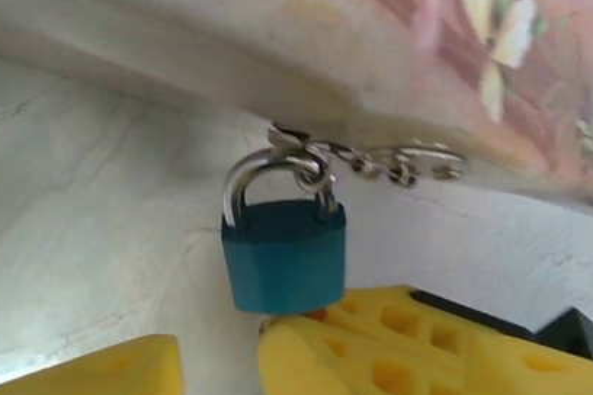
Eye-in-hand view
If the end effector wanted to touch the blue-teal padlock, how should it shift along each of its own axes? Left 0.7 cm / up 0.7 cm / forward 2.3 cm
